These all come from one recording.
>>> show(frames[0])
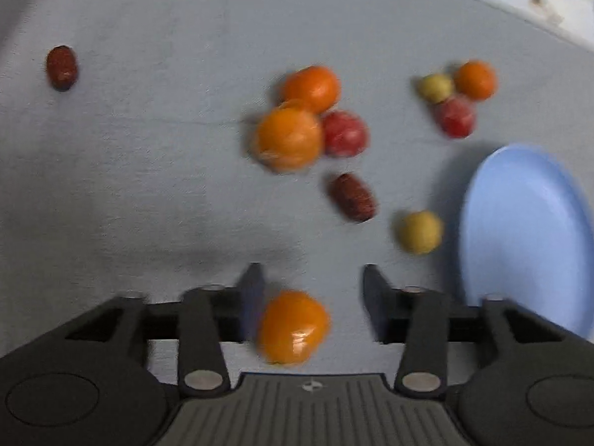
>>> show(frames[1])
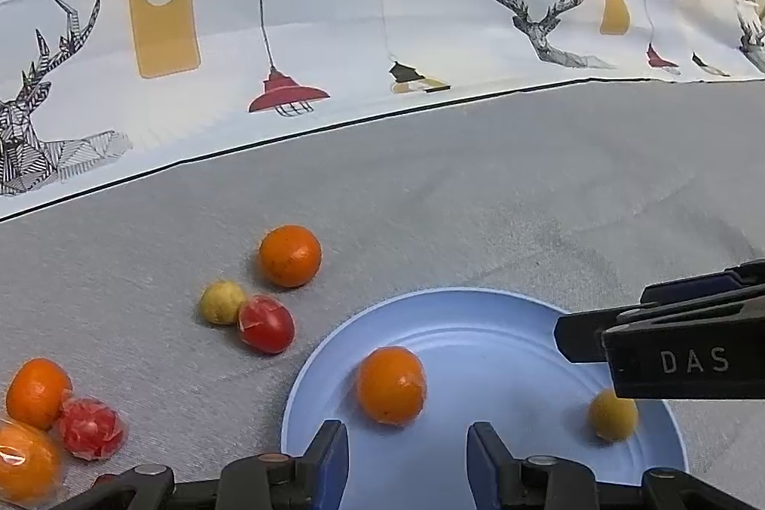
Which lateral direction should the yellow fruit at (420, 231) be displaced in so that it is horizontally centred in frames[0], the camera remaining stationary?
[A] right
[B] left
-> B
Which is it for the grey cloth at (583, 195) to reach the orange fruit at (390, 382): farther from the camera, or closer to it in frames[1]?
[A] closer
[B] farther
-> A
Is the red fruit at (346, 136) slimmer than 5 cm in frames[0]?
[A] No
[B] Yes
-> B
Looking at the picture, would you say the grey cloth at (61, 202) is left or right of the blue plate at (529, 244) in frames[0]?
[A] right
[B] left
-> B
